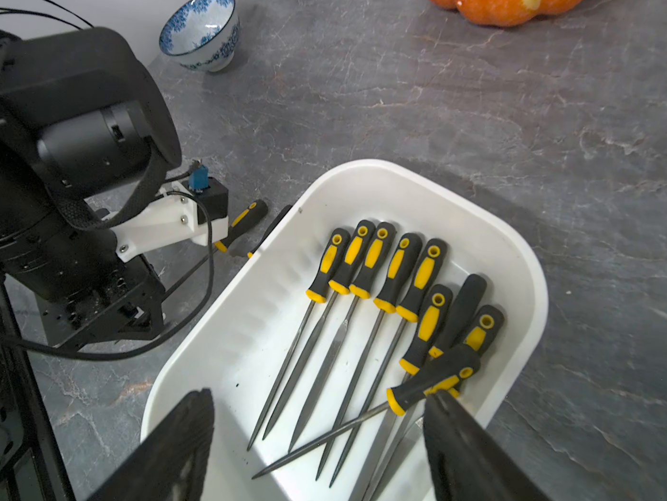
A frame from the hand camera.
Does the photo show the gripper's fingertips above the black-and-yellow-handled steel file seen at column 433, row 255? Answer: No
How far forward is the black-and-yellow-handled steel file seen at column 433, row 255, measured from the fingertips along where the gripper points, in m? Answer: 0.145 m
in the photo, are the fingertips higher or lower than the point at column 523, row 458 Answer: Higher
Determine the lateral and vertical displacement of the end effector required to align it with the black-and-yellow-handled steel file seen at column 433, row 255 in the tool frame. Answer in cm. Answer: Right 8.6 cm, then down 4.1 cm
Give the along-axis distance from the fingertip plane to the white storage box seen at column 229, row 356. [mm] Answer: 117 mm
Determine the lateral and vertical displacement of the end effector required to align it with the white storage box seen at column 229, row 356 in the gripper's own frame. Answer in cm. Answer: Left 7.0 cm, then down 11.0 cm
